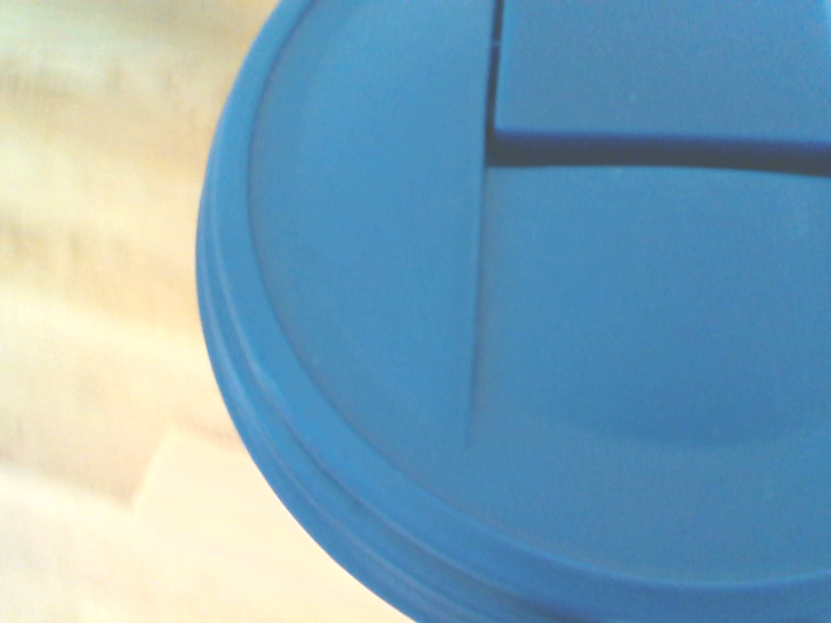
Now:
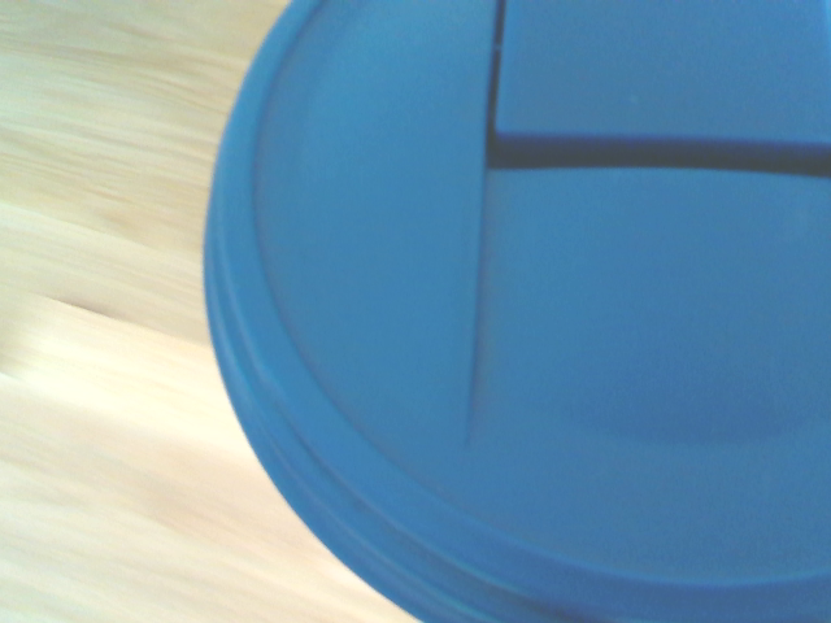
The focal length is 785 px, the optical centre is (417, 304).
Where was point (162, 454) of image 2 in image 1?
out of view
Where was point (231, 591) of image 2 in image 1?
out of view
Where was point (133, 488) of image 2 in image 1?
out of view
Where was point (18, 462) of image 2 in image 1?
out of view
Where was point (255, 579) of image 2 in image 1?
out of view
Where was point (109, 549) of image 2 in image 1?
out of view
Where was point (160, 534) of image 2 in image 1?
out of view
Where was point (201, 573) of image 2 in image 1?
out of view
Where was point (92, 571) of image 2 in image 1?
out of view
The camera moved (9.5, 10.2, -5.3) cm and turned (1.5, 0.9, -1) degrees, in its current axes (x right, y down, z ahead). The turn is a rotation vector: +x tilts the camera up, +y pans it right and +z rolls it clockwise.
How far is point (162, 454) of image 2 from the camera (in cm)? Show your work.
Match in image 1: out of view, so can't triangulate
Estimated depth ≈ 45.2 cm
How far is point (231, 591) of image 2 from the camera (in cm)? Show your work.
Match in image 1: out of view, so can't triangulate
Estimated depth ≈ 42.9 cm
